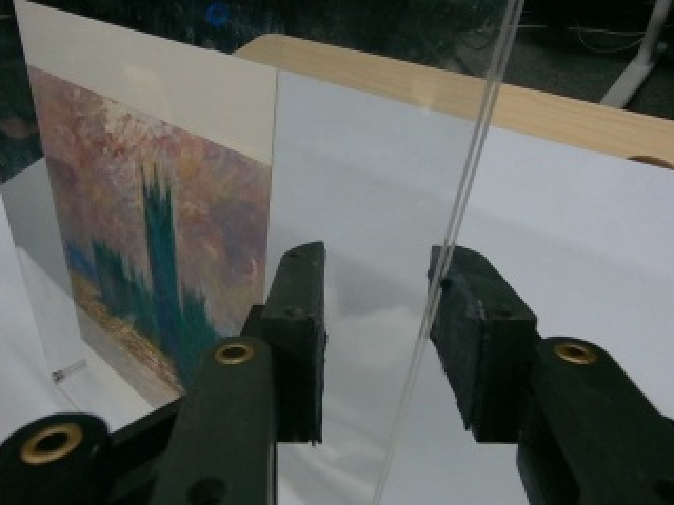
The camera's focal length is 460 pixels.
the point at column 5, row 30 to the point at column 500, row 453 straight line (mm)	305
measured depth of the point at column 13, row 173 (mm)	210
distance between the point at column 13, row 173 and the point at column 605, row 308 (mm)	344
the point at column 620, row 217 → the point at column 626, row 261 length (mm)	42
